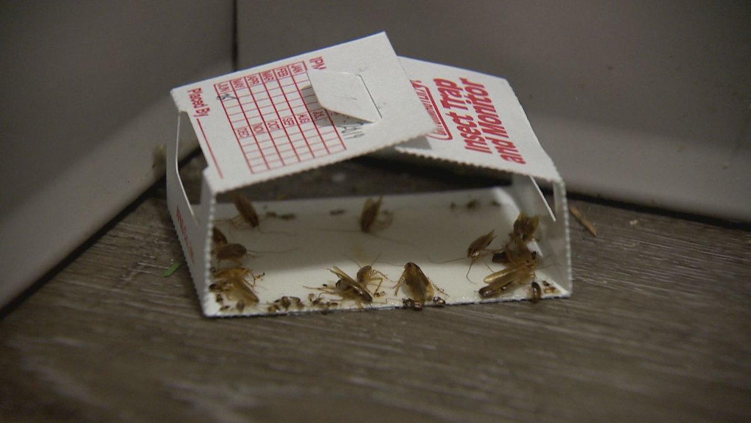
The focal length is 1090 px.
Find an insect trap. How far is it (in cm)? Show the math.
Location: (371, 225)
Endpoints: (169, 172), (563, 208)
Apparent span = √((563 - 169)² + (208 - 172)²) = 396 px
True span ≈ 11.2 cm
Distance from the camera = focal length × true span / apparent span = 1090 × 11.2 / 396 = 30.8 cm
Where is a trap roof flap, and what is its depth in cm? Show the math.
Location: (303, 111)
Endpoints: (196, 134), (410, 89)
Apparent span = √((410 - 196)² + (134 - 89)²) = 219 px
True span ≈ 6.0 cm
Distance from the camera = focal length × true span / apparent span = 1090 × 6.0 / 219 = 29.9 cm
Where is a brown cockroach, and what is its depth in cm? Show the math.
Location: (348, 287)
Endpoints: (305, 287), (372, 294)
Apparent span = √((372 - 305)² + (294 - 287)²) = 67 px
True span ≈ 1.8 cm
Distance from the camera = focal length × true span / apparent span = 1090 × 1.8 / 67 = 29.3 cm
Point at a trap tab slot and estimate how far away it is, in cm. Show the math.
Location: (344, 94)
Endpoints: (308, 72), (380, 116)
Apparent span = √((380 - 308)² + (116 - 72)²) = 84 px
True span ≈ 2.3 cm
Distance from the camera = focal length × true span / apparent span = 1090 × 2.3 / 84 = 29.8 cm
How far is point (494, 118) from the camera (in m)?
0.315
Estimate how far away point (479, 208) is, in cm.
34.7
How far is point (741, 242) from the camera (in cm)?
33.9
